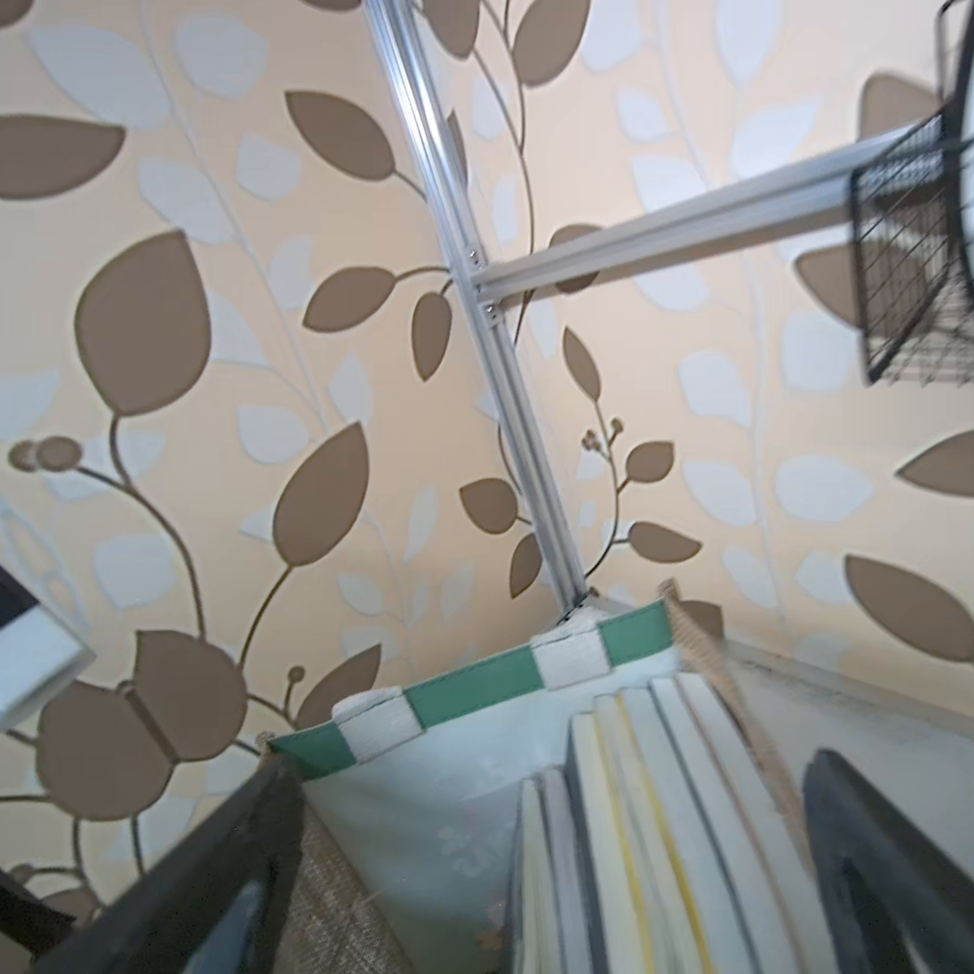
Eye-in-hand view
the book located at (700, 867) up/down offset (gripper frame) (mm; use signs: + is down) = 144
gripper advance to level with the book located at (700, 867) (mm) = 71
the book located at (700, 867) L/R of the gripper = right
